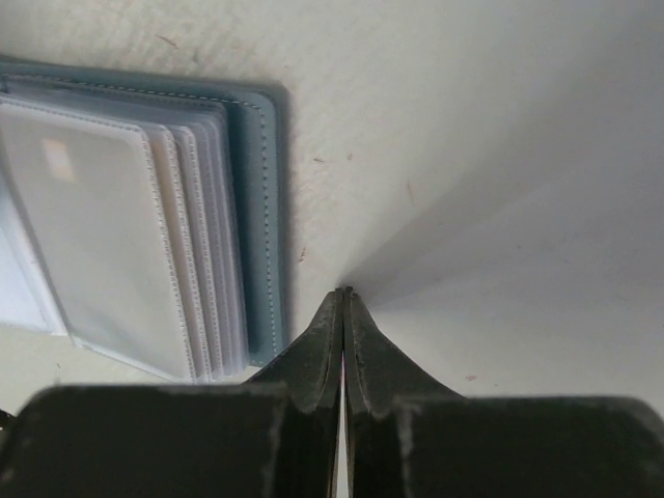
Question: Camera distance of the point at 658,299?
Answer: ~126 millimeters

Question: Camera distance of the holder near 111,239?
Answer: ~130 millimeters

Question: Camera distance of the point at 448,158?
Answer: ~116 millimeters

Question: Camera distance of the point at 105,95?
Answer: ~120 millimeters

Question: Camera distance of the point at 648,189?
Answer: ~110 millimeters

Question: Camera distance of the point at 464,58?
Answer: ~102 millimeters

